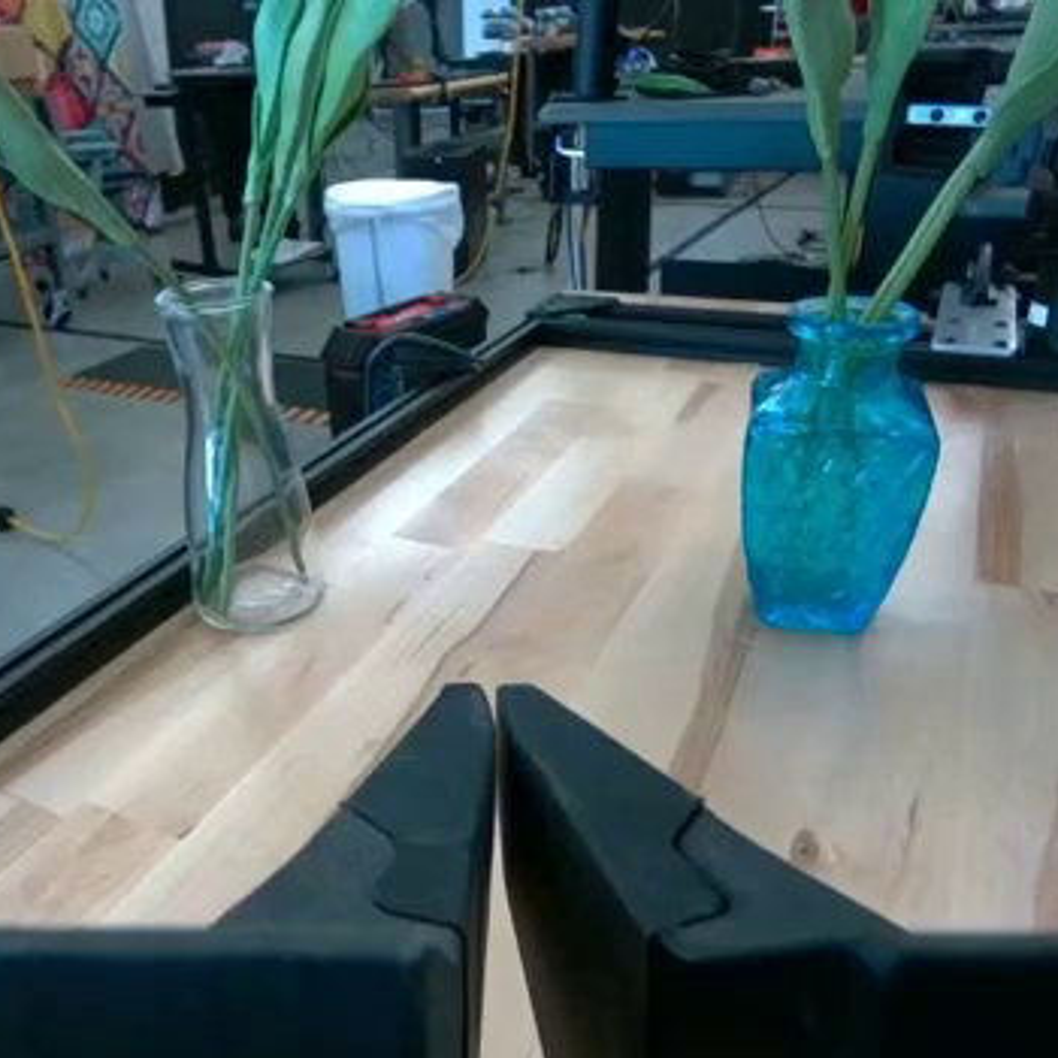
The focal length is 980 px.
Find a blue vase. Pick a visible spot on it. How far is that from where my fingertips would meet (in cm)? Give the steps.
Where the fingertips would meet: pixel (495, 724), depth ≈ 11.0 cm
Blue vase: pixel (841, 439), depth ≈ 35.8 cm
Ahead = object depth - fingertip depth = 35.8 - 11.0 = 24.8 cm
Right of the fingertips ≈ 15.0 cm
Down from the fingertips ≈ -6.1 cm
Straight-line distance = sqrt(ahead^2 + right^2 + down^2) = sqrt(24.8^2 + 15.0^2 + (-6.1)^2) = 29.6 cm
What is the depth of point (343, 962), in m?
0.03
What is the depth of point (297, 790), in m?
0.33
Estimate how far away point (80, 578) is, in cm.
222.1
